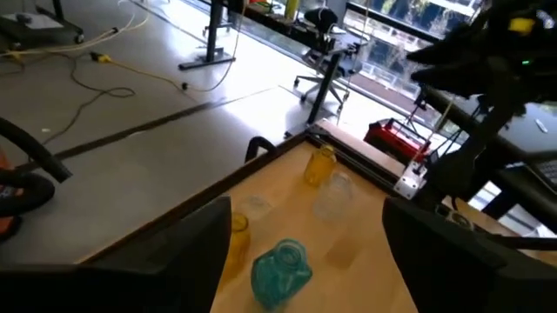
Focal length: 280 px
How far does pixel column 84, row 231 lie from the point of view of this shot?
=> 137.5 cm
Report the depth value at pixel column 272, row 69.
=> 367.5 cm
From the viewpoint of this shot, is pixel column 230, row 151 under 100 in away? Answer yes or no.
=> yes
